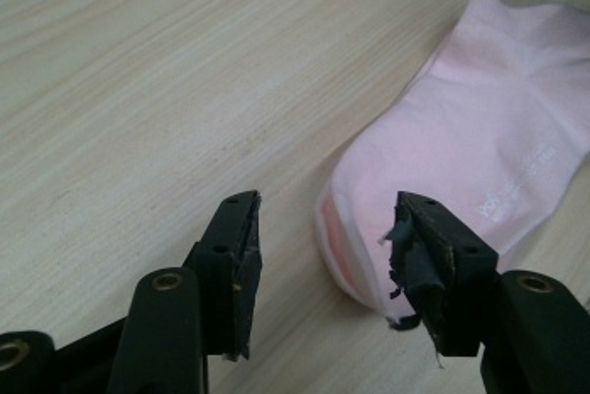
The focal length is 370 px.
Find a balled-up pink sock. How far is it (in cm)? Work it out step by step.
Location: (516, 98)
Edge pixels: (406, 89), (542, 218)
Apparent size = √((542 - 406)² + (218 - 89)²) = 187 px
True size ≈ 8.3 cm
Distance from the camera = focal length · true size / apparent size = 370 · 8.3 / 187 = 16.4 cm
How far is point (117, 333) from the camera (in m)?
0.069
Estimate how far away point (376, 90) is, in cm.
17.8
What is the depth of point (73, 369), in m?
0.064
